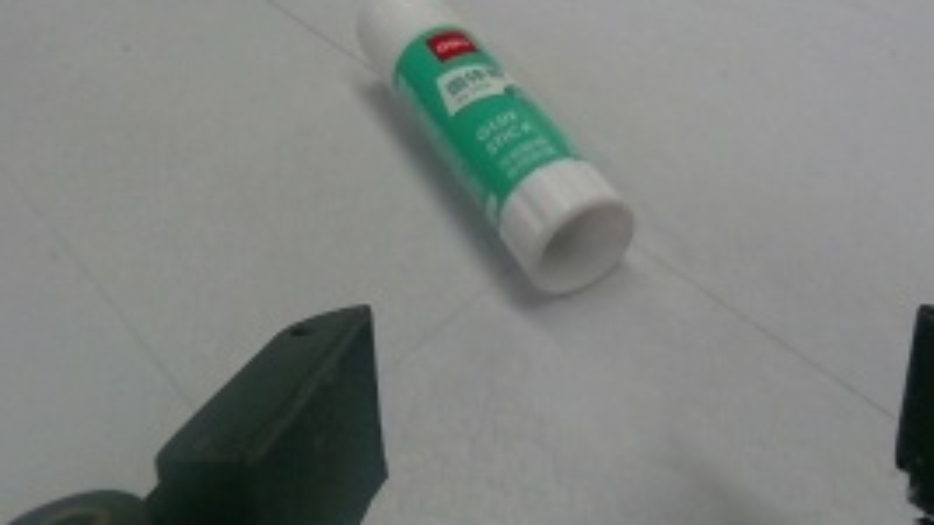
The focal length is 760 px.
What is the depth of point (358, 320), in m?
0.09
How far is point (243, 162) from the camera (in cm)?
20.0
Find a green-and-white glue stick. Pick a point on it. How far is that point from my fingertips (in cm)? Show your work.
Where the fingertips would meet: pixel (632, 355), depth ≈ 11.2 cm
Green-and-white glue stick: pixel (498, 131), depth ≈ 16.3 cm
Ahead = object depth - fingertip depth = 16.3 - 11.2 = 5.1 cm
Right of the fingertips ≈ -2.5 cm
Down from the fingertips ≈ -4.5 cm
Distance = sqrt(ahead^2 + right^2 + down^2) = sqrt(5.1^2 + (-2.5)^2 + (-4.5)^2) = 7.2 cm
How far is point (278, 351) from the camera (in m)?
0.08
